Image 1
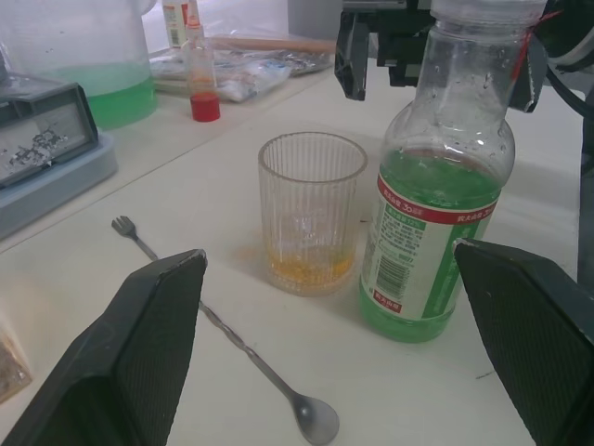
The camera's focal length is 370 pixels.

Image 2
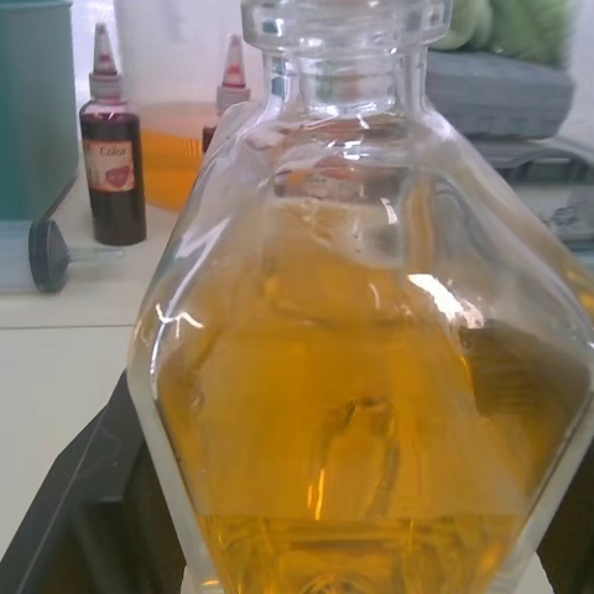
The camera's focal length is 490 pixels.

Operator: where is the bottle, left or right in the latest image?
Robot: left
